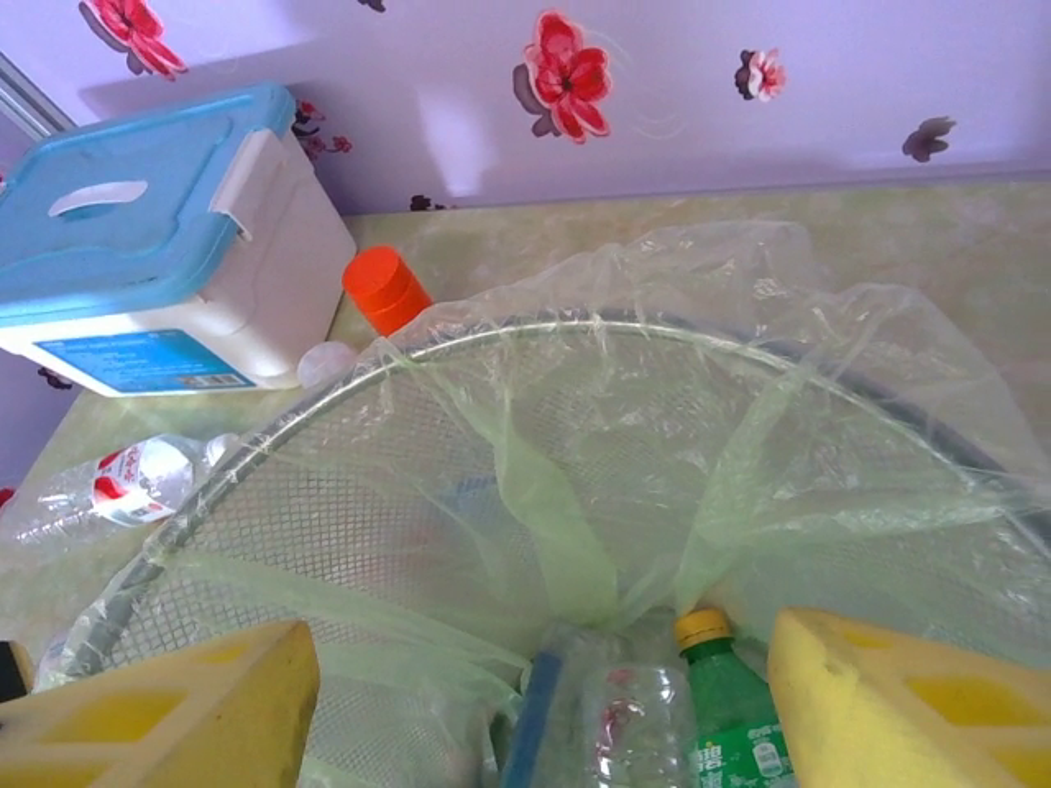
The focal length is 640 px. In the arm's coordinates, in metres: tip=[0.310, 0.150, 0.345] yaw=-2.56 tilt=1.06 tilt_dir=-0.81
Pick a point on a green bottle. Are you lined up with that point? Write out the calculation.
Green bottle: at (733, 731)
Where the gripper would land, going straight down: (714, 773)
Error right in the image ≈ 0.012 m
Error up in the image ≈ 0.018 m
Image right, in the arm's axes = (cos(yaw), sin(yaw)) = (cos(-2.56), sin(-2.56)) = (-0.836, -0.549)
Image up, in the arm's axes = (-sin(yaw), cos(yaw)) = (0.549, -0.836)
Move = error right * image right + error up * image up = 0.012 * (-0.836, -0.549) + 0.018 * (0.549, -0.836) = (0.000, -0.022) m
Goal = tip + move = (0.310, 0.150) + (0.000, -0.022) = (0.310, 0.128) m
Length of the move = sqrt(0.000^2 + (-0.022)^2) = 0.022 m
Lined up (within 0.02 m)? 0.022 >= 0.02, so no
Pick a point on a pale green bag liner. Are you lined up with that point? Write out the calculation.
Pale green bag liner: at (624, 409)
Where the gripper would land, going straight down: (714, 773)
Error right in the image ≈ 0.004 m
Error up in the image ≈ 0.088 m
Image right, in the arm's axes = (cos(yaw), sin(yaw)) = (cos(-2.56), sin(-2.56)) = (-0.836, -0.549)
Image up, in the arm's axes = (-sin(yaw), cos(yaw)) = (0.549, -0.836)
Move = error right * image right + error up * image up = 0.004 * (-0.836, -0.549) + 0.088 * (0.549, -0.836) = (0.045, -0.076) m
Goal = tip + move = (0.310, 0.150) + (0.045, -0.076) = (0.355, 0.074) m
Length of the move = sqrt(0.045^2 + (-0.076)^2) = 0.088 m
Lined up (within 0.02 m)? 0.088 >= 0.02, so no
